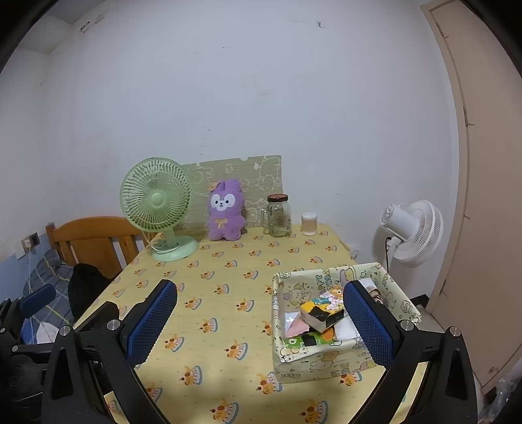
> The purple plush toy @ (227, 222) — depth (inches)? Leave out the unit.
27.5
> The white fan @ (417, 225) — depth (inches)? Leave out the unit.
24.3
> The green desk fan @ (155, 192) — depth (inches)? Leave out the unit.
19.3
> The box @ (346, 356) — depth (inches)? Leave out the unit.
7.4
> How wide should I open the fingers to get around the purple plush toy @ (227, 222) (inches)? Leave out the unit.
4.8
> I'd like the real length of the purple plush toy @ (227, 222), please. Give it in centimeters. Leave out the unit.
22.2
